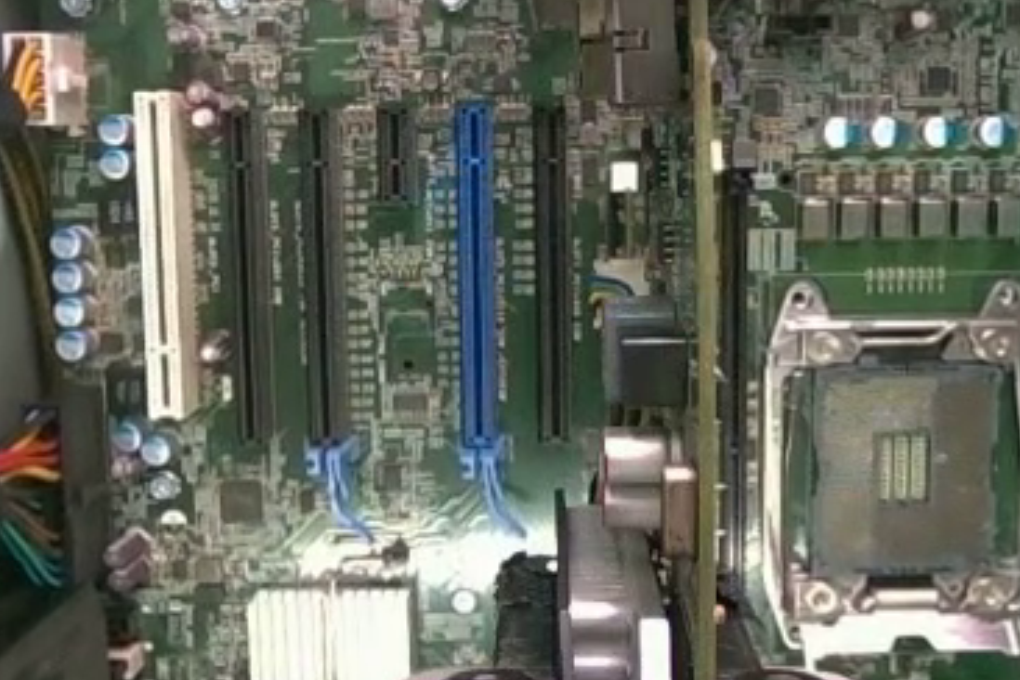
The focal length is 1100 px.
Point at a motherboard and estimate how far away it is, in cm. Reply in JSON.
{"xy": [397, 305], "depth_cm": 29.7}
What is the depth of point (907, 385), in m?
0.298
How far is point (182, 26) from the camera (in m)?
0.292
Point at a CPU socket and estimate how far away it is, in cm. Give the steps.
Location: (909, 458)
Edges: (902, 319), (902, 639)
Apparent span = 639 − 319 = 320 px
Physical span ≈ 8.7 cm
Depth = focal length × physical span / apparent span = 1100 × 8.7 / 320 = 29.9 cm
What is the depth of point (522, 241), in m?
0.294
